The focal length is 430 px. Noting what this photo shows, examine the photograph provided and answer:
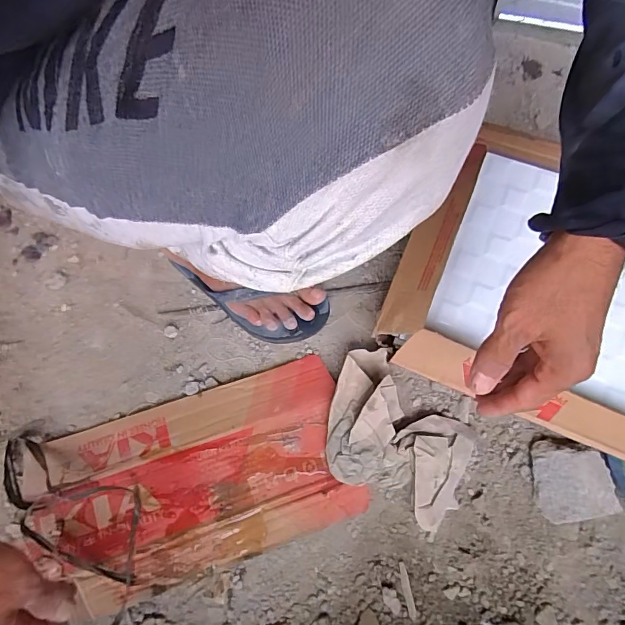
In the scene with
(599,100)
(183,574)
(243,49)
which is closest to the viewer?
(243,49)

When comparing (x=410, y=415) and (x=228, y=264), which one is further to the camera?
(x=410, y=415)

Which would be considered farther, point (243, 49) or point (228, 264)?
point (228, 264)

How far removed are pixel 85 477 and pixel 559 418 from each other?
21.58 inches

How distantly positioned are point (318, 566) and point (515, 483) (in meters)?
0.268

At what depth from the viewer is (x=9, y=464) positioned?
1.725 ft

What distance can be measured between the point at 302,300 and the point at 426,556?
34.5 centimetres

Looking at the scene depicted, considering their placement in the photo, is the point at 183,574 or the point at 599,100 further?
the point at 183,574

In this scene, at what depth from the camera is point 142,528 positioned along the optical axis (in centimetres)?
50.8

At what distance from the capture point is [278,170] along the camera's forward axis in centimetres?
17.5

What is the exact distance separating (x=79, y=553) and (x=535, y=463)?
55.9cm

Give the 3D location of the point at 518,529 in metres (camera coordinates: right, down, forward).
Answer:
(0.256, 0.269, 0.535)

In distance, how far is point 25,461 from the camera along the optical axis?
523 millimetres

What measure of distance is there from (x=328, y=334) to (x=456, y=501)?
0.262m

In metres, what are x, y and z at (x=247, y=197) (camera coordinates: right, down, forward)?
(-0.029, -0.050, 0.189)

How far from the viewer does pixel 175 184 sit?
20.3 cm

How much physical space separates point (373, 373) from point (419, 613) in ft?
0.924

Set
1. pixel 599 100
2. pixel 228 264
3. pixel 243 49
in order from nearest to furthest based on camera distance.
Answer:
1. pixel 243 49
2. pixel 228 264
3. pixel 599 100

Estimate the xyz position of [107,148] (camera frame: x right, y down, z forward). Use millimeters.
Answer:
(-101, -81, 213)

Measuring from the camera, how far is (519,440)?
1.841ft

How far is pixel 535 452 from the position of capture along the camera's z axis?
0.541 m

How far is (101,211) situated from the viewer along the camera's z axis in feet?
0.835

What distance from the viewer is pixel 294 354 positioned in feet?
1.895
